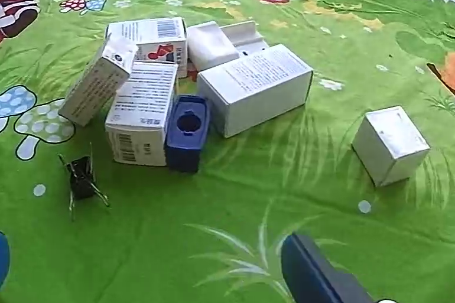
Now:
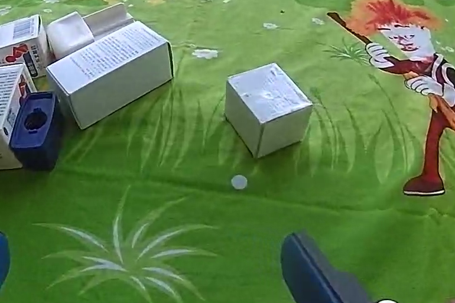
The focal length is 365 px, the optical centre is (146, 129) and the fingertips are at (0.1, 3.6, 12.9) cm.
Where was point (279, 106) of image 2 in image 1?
[407, 146]
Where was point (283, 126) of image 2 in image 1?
[406, 162]
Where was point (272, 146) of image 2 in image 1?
[392, 178]
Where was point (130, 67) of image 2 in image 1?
[280, 88]
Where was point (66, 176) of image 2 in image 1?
[211, 181]
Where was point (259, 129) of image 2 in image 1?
[389, 163]
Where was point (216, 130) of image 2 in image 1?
[344, 158]
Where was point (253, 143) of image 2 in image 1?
[378, 174]
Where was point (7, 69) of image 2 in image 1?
[160, 67]
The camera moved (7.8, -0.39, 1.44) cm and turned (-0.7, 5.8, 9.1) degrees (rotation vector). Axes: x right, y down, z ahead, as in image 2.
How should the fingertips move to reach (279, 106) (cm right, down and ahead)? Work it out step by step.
In image 1: (407, 146)
Lens distortion: too large to triangulate
Depth by eye: about 20.7 cm
Right of the camera: about 8.0 cm
Down from the camera: about -1.4 cm
Offset = (right, down, depth) - fingertips = (8.0, -1.4, 20.7) - (0.1, 3.6, 12.9) = (7.9, -5.0, 7.8) cm
Is that point where the fingertips would close? no
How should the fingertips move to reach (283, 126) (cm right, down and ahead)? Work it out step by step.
In image 1: (406, 162)
Lens distortion: too large to triangulate
Depth by eye: about 20.9 cm
Right of the camera: about 8.3 cm
Down from the camera: about -0.2 cm
Offset = (right, down, depth) - fingertips = (8.3, -0.2, 20.9) - (0.1, 3.6, 12.9) = (8.2, -3.8, 8.0) cm
Is that point where the fingertips would close? no
